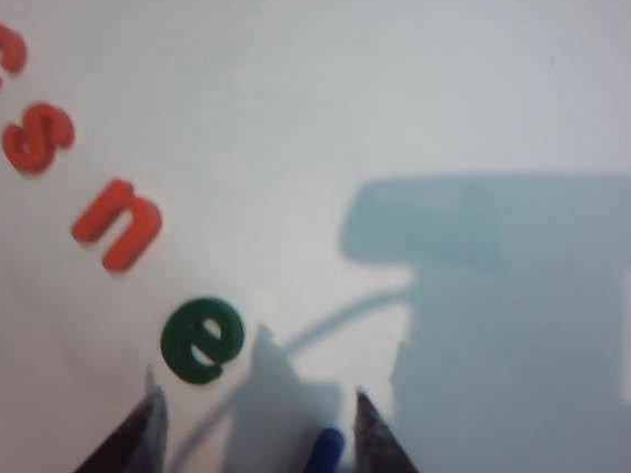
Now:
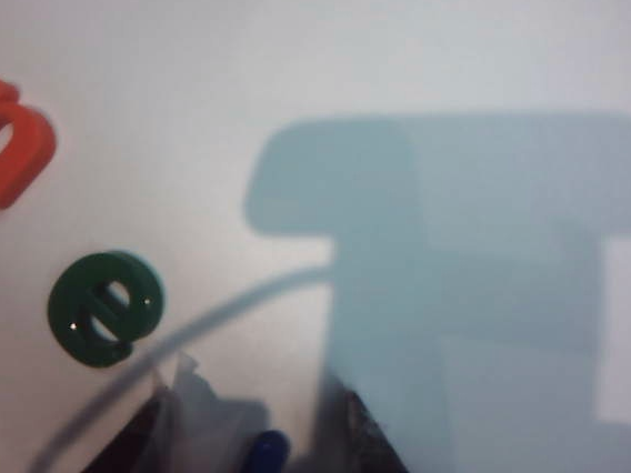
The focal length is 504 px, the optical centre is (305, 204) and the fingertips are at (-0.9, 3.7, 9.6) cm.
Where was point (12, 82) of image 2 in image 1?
[129, 180]
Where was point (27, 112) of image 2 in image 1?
[141, 200]
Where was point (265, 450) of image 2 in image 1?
[327, 443]
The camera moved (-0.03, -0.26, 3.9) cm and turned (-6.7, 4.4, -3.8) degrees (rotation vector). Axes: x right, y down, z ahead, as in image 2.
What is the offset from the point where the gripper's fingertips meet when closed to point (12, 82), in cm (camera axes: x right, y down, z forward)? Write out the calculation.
Match in image 1: (129, 180)
Lens distortion: small
Without the rotation = (129, 180) rotated by (6.7, -4.4, 3.8) degrees = (86, 105)
Disparity in x = 86 - 12 = 74 px
Pixels from centre = 86 - 305 = -219 px
Depth = (focal length * move right - pixels from centre * move ahead) / disparity = (504 * (-0.03) - (-219) * 3.9) / 74 = (-15.12 - (-854.1)) / 74 = 838.98 / 74 = 11.3 cm
Right of the camera = (x - centre x) * depth / focal length = (12 - 305) * 11.3 / 504 = -6.6 cm
Down from the camera = (y - centre y) * depth / focal length = (82 - 204) * 11.3 / 504 = -2.7 cm
From the fingertips = (right, down, depth) - fingertips = (-6.6, -2.7, 11.3) - (-0.9, 3.7, 9.6) = (-5.7, -6.4, 1.7) cm
Between the fingers? no
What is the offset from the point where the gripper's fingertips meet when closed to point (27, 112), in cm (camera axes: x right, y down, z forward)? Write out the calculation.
Match in image 1: (141, 200)
Lens distortion: small
Without the rotation = (141, 200) rotated by (6.7, -4.4, 3.8) degrees = (98, 127)
Disparity in x = 98 - 27 = 71 px
Pixels from centre = 98 - 305 = -207 px
Depth = (focal length * move right - pixels from centre * move ahead) / disparity = (504 * (-0.03) - (-207) * 3.9) / 71 = (-15.12 - (-807.3)) / 71 = 792.18 / 71 = 11.2 cm
Right of the camera = (x - centre x) * depth / focal length = (27 - 305) * 11.2 / 504 = -6.2 cm
Down from the camera = (y - centre y) * depth / focal length = (112 - 204) * 11.2 / 504 = -2.0 cm
From the fingertips = (right, down, depth) - fingertips = (-6.2, -2.0, 11.2) - (-0.9, 3.7, 9.6) = (-5.3, -5.7, 1.6) cm
Between the fingers? no
